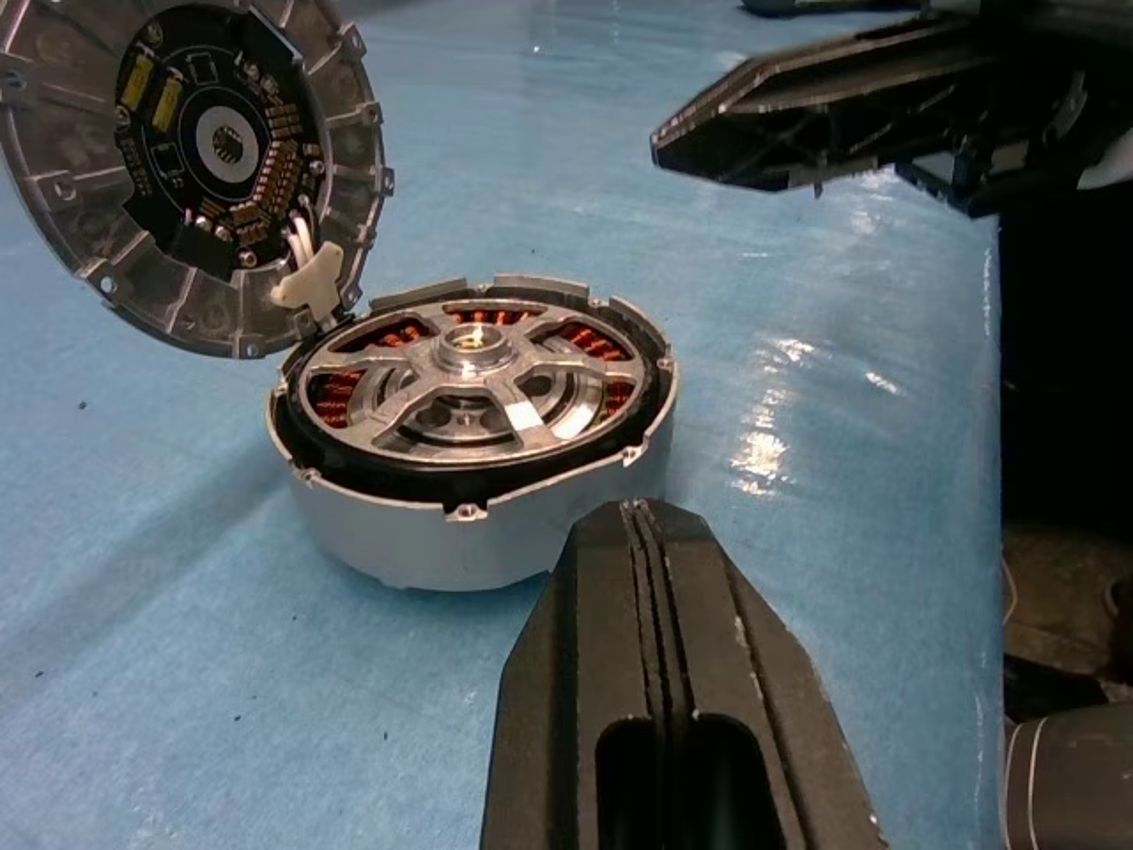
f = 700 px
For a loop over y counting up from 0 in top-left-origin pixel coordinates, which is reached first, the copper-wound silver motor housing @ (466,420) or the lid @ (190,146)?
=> The lid.
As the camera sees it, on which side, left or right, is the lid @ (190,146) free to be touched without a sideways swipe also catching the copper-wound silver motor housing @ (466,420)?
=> Left.
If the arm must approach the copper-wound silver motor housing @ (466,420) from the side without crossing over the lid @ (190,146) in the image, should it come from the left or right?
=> Right.
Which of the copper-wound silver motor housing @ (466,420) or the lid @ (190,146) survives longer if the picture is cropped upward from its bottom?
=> The lid.
